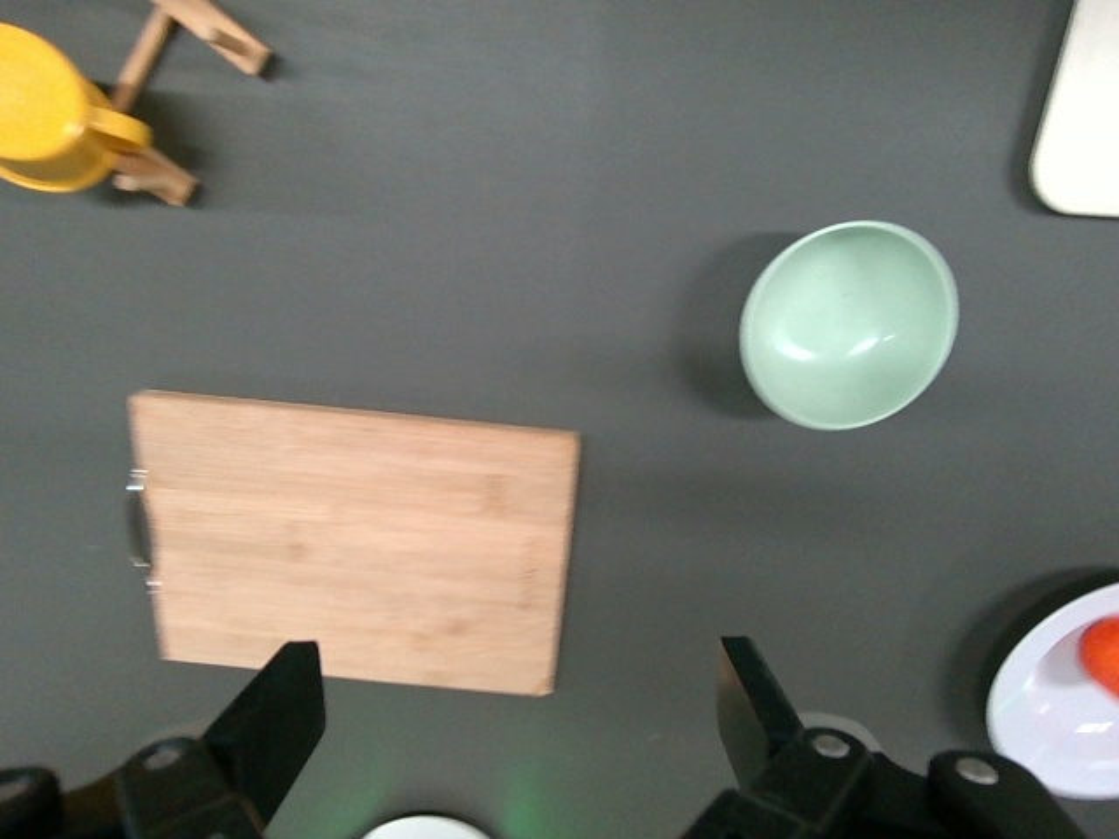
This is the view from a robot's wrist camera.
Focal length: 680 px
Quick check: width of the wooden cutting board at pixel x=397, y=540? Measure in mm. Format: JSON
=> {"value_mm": 332}
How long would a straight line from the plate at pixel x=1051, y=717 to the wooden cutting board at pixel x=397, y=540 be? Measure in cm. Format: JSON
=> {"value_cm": 56.9}
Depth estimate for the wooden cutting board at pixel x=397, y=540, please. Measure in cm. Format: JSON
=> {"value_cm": 53.1}
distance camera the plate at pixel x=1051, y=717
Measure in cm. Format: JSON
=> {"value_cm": 57.2}
